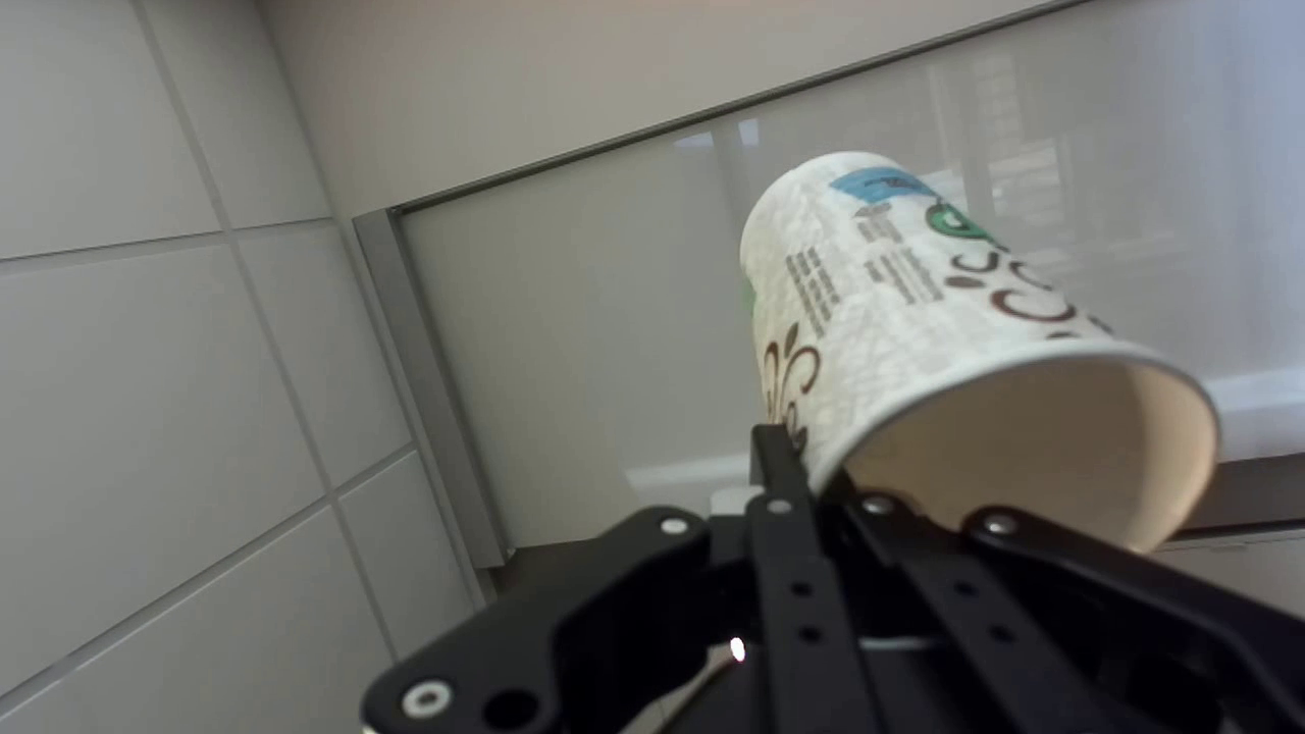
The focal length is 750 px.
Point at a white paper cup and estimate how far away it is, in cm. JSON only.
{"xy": [896, 297], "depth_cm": 14.7}
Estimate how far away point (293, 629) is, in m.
1.261
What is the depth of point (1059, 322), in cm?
13.2
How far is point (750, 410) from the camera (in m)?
1.497
